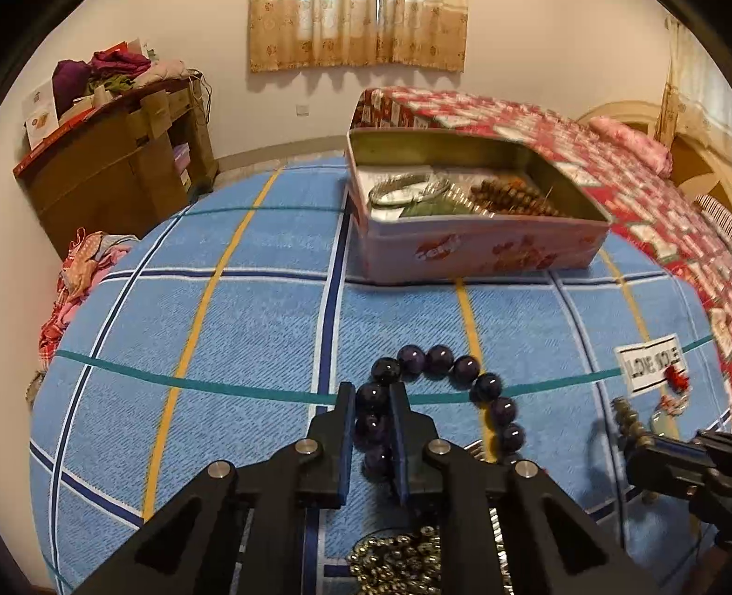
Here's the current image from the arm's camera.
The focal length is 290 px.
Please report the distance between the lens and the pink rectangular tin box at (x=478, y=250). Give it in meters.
0.164 m.
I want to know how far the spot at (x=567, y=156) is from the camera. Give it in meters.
0.443 m.
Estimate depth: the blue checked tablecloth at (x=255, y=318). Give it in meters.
0.154 m.
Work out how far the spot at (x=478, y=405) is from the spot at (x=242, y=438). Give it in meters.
0.113 m.
